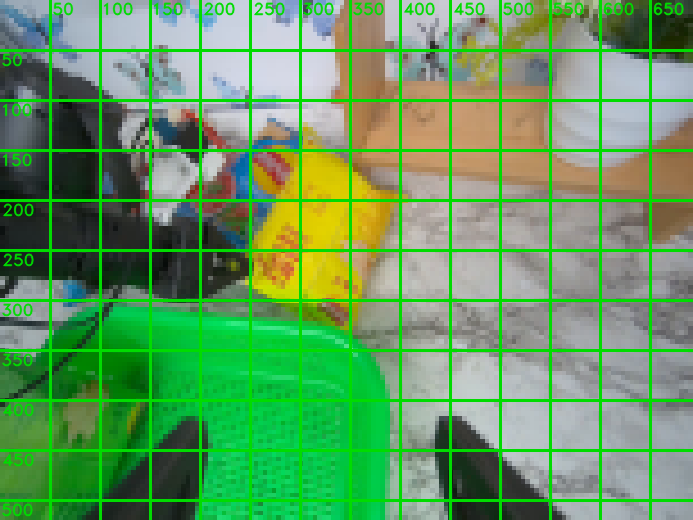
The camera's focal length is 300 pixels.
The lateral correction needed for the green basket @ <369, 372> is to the right.
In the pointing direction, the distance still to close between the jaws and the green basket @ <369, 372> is 12.5 cm.
